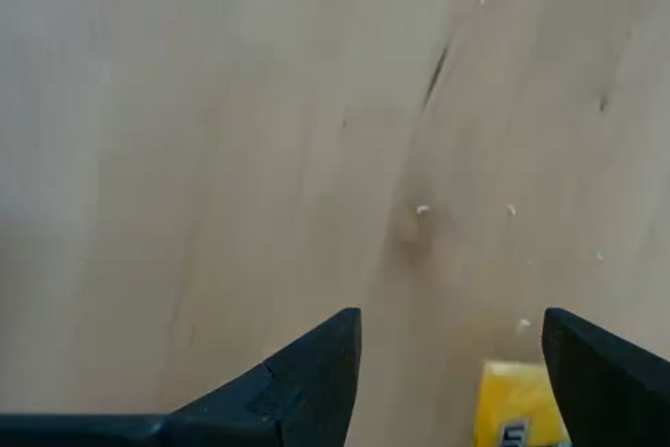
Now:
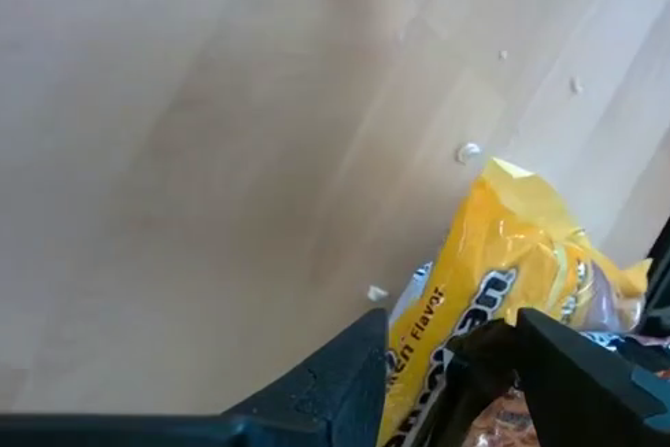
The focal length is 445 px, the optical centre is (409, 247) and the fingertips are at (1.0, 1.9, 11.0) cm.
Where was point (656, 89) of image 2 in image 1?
out of view
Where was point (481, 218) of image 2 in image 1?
[492, 393]
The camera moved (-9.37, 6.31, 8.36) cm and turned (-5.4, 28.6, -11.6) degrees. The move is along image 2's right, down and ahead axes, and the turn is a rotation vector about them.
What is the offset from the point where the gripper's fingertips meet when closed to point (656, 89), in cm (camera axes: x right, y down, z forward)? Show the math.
In image 1: out of view, so can't triangulate
Depth: about 20.6 cm
Right of the camera: about 11.6 cm
Down from the camera: about -7.4 cm
From the fingertips = (right, down, depth) - fingertips = (11.6, -7.4, 20.6) - (1.0, 1.9, 11.0) = (10.6, -9.3, 9.6) cm
Would closing now pinch that exact spot? no
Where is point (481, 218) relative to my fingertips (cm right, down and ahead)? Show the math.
In image 1: (492, 393)
Lens distortion: small
Corrected for the turn = (492, 393) rotated by (5.4, -28.6, 11.6) degrees = (238, 344)
Shift in x = 238 - 481 = -243 px
Pixels from centre = 238 - 409 = -171 px
Depth = (focal length * move right - pixels from centre * move ahead) / shift = (445 * (-9.37) - (-171) * 8.36) / (-243) = (-4169.65 - (-1429.56)) / (-243) = -2740.09 / (-243) = 11.3 cm
Right of the camera = (x - centre x) * depth / focal length = (481 - 409) * 11.3 / 445 = 1.8 cm
Down from the camera = (y - centre y) * depth / focal length = (218 - 247) * 11.3 / 445 = -0.7 cm
From the fingertips = (right, down, depth) - fingertips = (1.8, -0.7, 11.3) - (1.0, 1.9, 11.0) = (0.8, -2.6, 0.3) cm
Would closing now pinch that exact spot? no
